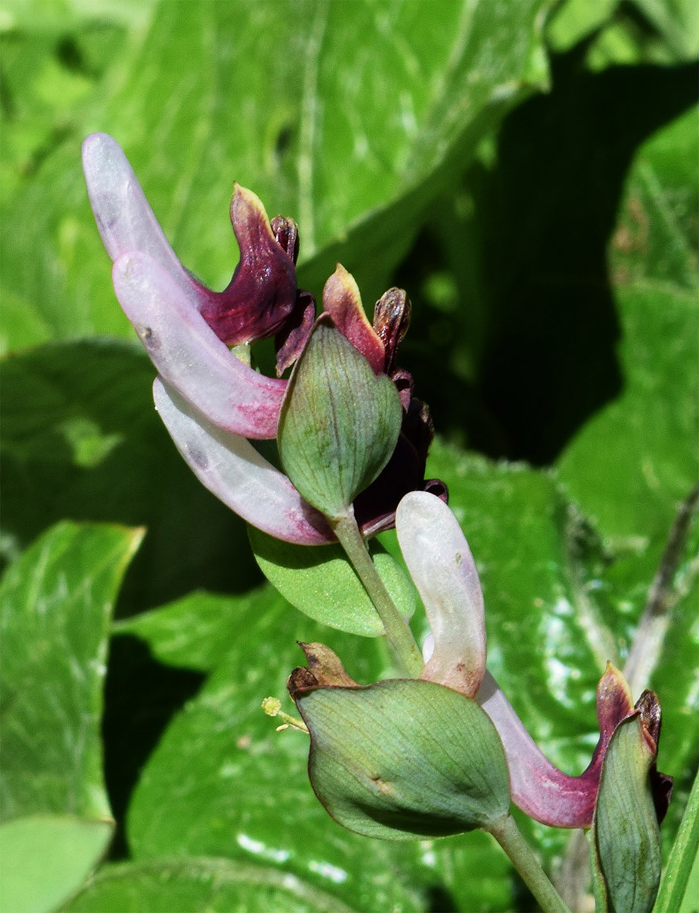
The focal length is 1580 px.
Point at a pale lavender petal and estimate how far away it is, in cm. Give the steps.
Position in the image: (443, 590)
Opposite edges: (420, 491), (471, 696)
Apparent size = sqrt((471 - 420)**2 + (696 - 491)**2) = 211 px
Actual size ~ 1.2 cm
Depth = focal length * actual size / apparent size = 1580 * 1.2 / 211 = 9.0 cm
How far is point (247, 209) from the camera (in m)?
0.093
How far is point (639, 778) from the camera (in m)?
0.090
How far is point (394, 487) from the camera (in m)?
0.093
